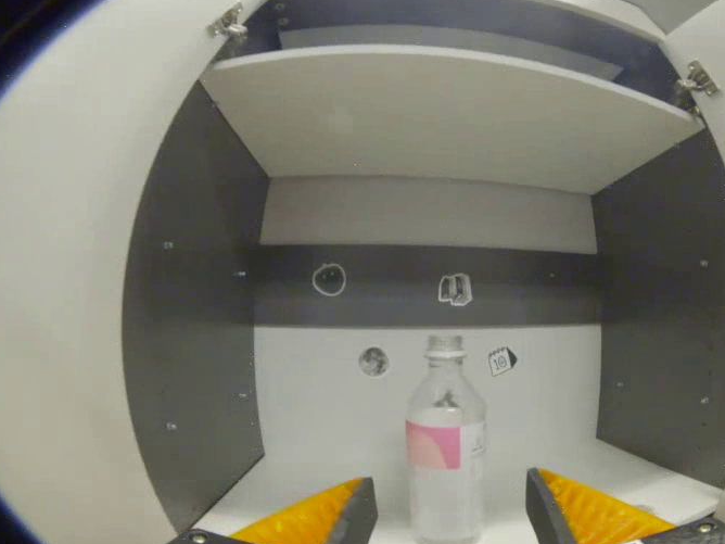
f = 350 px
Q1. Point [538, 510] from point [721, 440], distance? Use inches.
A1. 11.3 in

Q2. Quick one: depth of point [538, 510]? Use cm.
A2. 9.6 cm

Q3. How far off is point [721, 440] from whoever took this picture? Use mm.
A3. 155 mm

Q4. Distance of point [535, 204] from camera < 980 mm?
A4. yep

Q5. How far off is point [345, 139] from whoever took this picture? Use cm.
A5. 37.2 cm

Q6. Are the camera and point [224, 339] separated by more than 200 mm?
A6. yep

